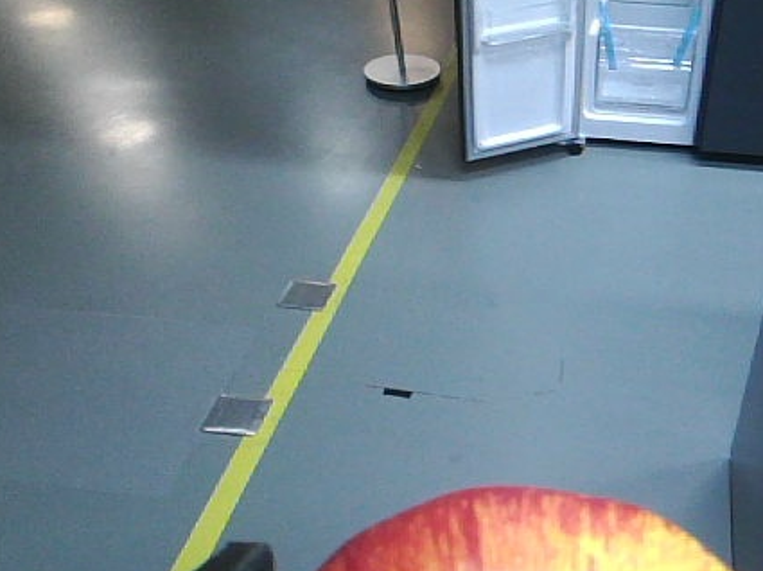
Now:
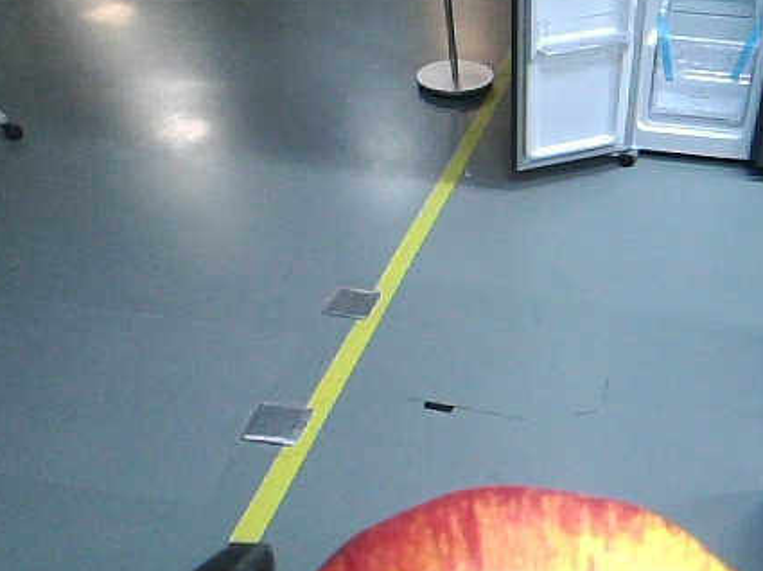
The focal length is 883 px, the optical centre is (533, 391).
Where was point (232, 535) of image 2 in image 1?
[195, 527]
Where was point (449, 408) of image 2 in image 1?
[408, 394]
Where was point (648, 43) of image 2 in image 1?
[591, 33]
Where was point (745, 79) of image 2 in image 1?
[687, 66]
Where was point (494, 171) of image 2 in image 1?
[445, 162]
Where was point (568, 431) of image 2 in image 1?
[525, 411]
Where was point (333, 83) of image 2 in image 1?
[279, 80]
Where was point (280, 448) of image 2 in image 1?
[241, 438]
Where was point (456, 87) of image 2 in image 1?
[404, 80]
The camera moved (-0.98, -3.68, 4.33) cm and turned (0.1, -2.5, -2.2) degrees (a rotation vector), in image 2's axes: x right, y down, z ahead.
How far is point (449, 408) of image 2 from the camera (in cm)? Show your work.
In image 1: (408, 394)
Lens distortion: small
Corrected for the turn = (408, 394) rotated by (-0.1, 2.5, 2.2) degrees = (447, 391)
Disparity in y = 391 − 408 = -17 px
Pixels from centre = 391 − 391 = 0 px
Depth = (focal length × move down − pixels from centre × move ahead) ÷ disparity = (883 × (-3.68) − 0 × 4.33) ÷ (-17) = (-3249.44 − 0) ÷ (-17) = -3249.44 ÷ (-17) = 191.1 cm
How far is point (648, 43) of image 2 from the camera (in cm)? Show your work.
In image 1: (591, 33)
Lens distortion: small
Corrected for the turn = (591, 33) rotated by (-0.1, 2.5, 2.2) degrees = (644, 37)
Disparity in y = 37 − 43 = -6 px, too small to triangulate
Depth ≈ 253.0 cm
